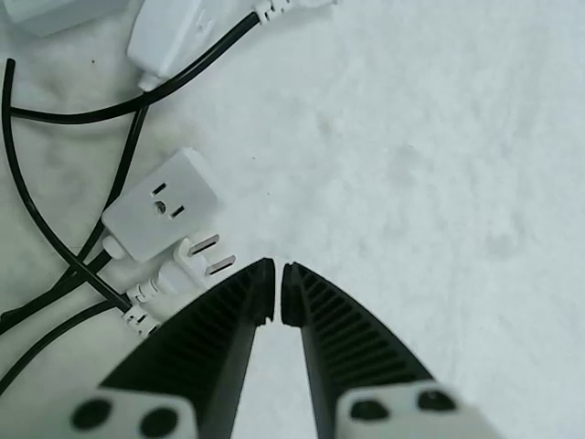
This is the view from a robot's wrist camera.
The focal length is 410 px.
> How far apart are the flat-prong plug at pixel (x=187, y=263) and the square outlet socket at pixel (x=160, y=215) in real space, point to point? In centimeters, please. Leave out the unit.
2.4
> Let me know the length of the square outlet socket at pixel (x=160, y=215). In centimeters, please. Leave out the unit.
4.9
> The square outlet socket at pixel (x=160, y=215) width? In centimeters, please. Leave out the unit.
3.0
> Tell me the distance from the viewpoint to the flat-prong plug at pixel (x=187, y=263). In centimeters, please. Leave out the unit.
18.0
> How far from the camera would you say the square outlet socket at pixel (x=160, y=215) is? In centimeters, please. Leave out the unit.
17.3
